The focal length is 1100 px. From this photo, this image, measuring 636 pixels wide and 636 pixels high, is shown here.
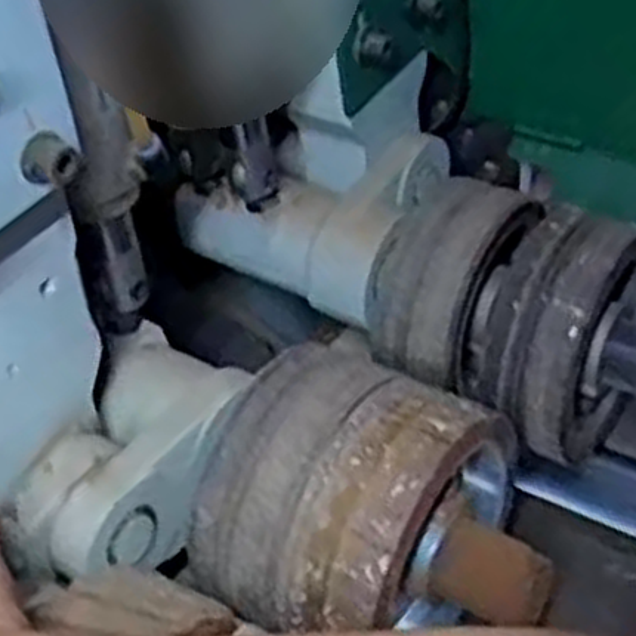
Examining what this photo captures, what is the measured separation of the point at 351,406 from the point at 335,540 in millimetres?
63

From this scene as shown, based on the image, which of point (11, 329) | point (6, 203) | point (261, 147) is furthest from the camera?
point (261, 147)

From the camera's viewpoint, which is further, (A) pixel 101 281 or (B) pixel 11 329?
(A) pixel 101 281

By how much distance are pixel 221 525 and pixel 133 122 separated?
0.622ft

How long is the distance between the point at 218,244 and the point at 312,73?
0.135m

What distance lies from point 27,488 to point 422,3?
36.9 centimetres

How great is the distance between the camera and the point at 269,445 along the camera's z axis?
502 mm

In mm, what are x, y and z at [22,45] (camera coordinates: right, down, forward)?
(-112, -103, 407)

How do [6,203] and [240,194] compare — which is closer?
[6,203]

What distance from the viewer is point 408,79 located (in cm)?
69.8

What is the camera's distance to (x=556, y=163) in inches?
30.48

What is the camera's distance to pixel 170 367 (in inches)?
23.47

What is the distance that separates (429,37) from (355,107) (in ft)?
0.273

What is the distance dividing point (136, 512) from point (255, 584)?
66 millimetres

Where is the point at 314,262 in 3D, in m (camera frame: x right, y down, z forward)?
(-0.002, -0.034, 0.666)

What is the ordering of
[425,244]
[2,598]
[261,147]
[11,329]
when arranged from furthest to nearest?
1. [261,147]
2. [425,244]
3. [11,329]
4. [2,598]

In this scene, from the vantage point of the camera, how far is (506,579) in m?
0.500

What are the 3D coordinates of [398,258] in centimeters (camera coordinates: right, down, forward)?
(4.5, -3.4, 60.6)

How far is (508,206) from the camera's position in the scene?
606 mm

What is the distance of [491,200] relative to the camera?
61.7 centimetres

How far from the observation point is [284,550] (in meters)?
0.491

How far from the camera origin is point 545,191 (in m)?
0.802

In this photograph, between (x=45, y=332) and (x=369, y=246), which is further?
(x=369, y=246)
